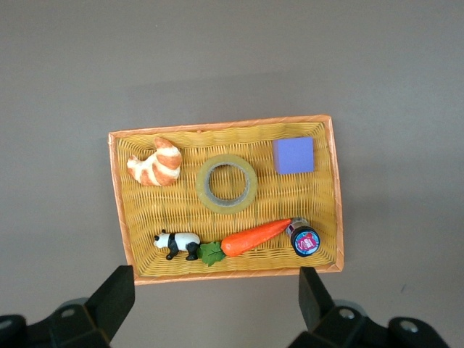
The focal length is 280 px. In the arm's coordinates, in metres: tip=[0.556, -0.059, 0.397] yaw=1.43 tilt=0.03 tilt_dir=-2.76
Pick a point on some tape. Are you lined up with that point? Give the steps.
Tape: pixel (220, 206)
Where the gripper would land: (233, 196)
Gap right in the picture: about -0.023 m
Gap up in the picture: about -0.012 m
Picture right, in the arm's axes = (cos(yaw), sin(yaw)) = (cos(1.43), sin(1.43)) = (0.140, 0.990)
Picture up, in the arm's axes = (-sin(yaw), cos(yaw)) = (-0.990, 0.140)
Move = gap right * picture right + gap up * picture up = -0.023 * (0.140, 0.990) + (-0.012) * (-0.990, 0.140) = (0.009, -0.024) m
Goal = tip + move = (0.556, -0.059) + (0.009, -0.024) = (0.565, -0.083) m
Length of the move = sqrt(0.009^2 + (-0.024)^2) = 0.026 m
Lined up (within 0.02 m)? 0.026 >= 0.02, so no
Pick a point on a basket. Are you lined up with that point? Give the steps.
Basket: pixel (148, 209)
Where the gripper would land: (233, 196)
Gap right in the picture: about -0.169 m
Gap up in the picture: about -0.023 m
Picture right, in the arm's axes = (cos(yaw), sin(yaw)) = (cos(1.43), sin(1.43)) = (0.140, 0.990)
Picture up, in the arm's axes = (-sin(yaw), cos(yaw)) = (-0.990, 0.140)
Move = gap right * picture right + gap up * picture up = -0.169 * (0.140, 0.990) + (-0.023) * (-0.990, 0.140) = (-0.001, -0.171) m
Goal = tip + move = (0.556, -0.059) + (-0.001, -0.171) = (0.555, -0.230) m
Length of the move = sqrt((-0.001)^2 + (-0.171)^2) = 0.171 m
Lined up (within 0.02 m)? 0.171 >= 0.02, so no
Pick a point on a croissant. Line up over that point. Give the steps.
Croissant: pixel (160, 170)
Where the gripper would land: (233, 196)
Gap right in the picture: about -0.128 m
Gap up in the picture: about 0.058 m
Picture right, in the arm's axes = (cos(yaw), sin(yaw)) = (cos(1.43), sin(1.43)) = (0.140, 0.990)
Picture up, in the arm's axes = (-sin(yaw), cos(yaw)) = (-0.990, 0.140)
Move = gap right * picture right + gap up * picture up = -0.128 * (0.140, 0.990) + 0.058 * (-0.990, 0.140) = (-0.075, -0.119) m
Goal = tip + move = (0.556, -0.059) + (-0.075, -0.119) = (0.481, -0.178) m
Length of the move = sqrt((-0.075)^2 + (-0.119)^2) = 0.141 m
Lined up to begin with (within 0.02 m)? 0.141 >= 0.02, so no
